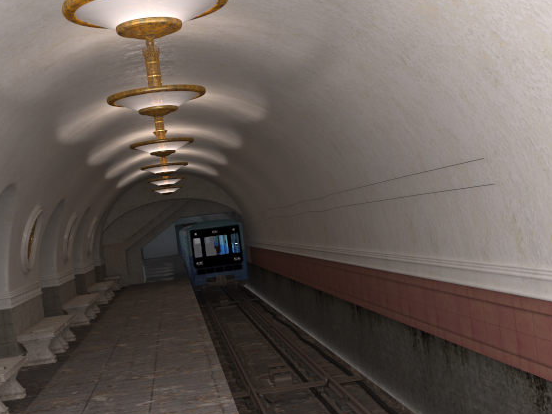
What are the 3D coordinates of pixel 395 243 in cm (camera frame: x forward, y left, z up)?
(1161, -156, -48)

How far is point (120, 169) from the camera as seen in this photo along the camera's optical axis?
23.9m

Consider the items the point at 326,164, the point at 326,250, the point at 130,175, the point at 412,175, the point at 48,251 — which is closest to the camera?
the point at 412,175

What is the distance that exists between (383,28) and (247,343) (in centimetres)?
1574

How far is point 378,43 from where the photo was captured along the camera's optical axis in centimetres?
774

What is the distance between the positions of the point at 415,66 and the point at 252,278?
28.5 m

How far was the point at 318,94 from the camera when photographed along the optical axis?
10.7m

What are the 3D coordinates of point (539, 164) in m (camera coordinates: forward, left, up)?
(6.61, -1.95, 0.31)

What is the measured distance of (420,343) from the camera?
37.5ft

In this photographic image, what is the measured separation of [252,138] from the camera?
1702 centimetres

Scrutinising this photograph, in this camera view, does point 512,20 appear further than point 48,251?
No

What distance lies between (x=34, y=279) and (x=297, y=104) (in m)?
7.44

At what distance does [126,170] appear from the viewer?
25154 mm

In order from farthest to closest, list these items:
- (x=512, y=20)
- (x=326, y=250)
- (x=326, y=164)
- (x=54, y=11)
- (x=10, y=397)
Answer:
(x=326, y=250), (x=326, y=164), (x=10, y=397), (x=54, y=11), (x=512, y=20)

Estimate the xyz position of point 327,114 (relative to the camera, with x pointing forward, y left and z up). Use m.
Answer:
(11.30, -0.65, 1.17)

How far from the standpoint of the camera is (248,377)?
16.2 m

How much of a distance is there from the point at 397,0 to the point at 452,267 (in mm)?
3565

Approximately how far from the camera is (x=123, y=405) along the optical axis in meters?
9.92

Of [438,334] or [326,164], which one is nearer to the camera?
[438,334]

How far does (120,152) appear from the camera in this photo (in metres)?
20.2

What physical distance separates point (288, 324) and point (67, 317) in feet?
26.5

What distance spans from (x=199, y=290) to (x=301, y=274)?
14793mm

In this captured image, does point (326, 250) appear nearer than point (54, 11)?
No
